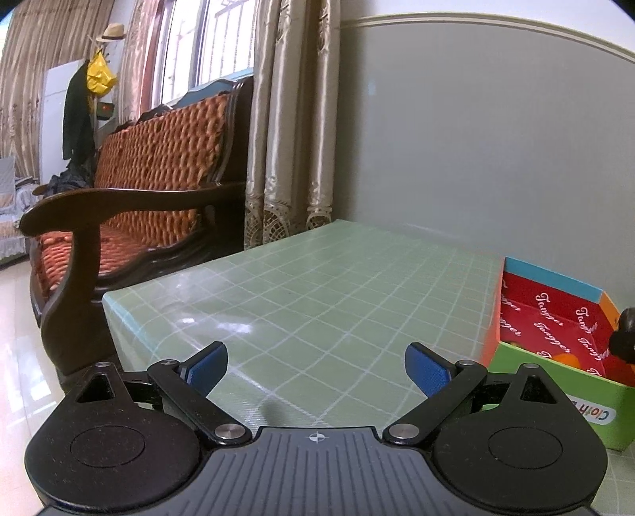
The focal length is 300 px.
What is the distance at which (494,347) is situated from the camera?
157mm

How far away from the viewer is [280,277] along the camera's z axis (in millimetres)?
348

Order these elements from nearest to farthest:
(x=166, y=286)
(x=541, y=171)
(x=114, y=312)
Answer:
(x=114, y=312) → (x=166, y=286) → (x=541, y=171)

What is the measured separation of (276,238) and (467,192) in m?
0.423

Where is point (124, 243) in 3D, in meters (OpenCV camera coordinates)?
(-0.690, -0.110, 0.891)

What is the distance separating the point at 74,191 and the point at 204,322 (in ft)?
1.337

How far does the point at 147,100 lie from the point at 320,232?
1.597m

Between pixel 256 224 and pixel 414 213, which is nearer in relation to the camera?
pixel 414 213

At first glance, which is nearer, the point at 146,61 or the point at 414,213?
the point at 414,213

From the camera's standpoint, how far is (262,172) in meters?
0.627

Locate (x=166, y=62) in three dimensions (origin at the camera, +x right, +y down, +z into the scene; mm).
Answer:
(-932, -1306, 1295)

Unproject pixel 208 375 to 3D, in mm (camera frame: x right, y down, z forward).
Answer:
(-43, 40, 107)

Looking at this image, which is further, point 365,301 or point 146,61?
point 146,61

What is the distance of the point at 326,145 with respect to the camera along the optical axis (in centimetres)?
62.0

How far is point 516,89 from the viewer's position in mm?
394

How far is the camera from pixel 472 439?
0.174ft

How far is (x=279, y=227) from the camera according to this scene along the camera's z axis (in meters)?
0.653

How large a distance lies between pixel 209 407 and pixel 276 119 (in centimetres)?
62.8

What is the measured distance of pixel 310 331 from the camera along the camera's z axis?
0.251 metres

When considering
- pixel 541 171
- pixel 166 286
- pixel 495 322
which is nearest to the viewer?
pixel 495 322

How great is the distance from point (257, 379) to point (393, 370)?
99 millimetres

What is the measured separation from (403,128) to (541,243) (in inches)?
14.84

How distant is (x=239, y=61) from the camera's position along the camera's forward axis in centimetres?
97.8
